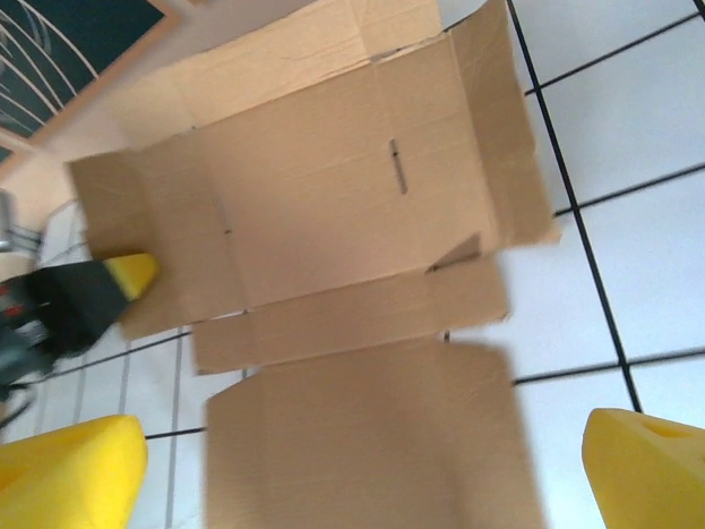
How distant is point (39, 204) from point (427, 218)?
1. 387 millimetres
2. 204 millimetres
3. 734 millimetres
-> 3
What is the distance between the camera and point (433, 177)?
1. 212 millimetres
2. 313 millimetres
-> 2
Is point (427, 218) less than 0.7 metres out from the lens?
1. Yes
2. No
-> 1
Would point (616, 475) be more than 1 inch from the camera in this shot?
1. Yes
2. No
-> 1
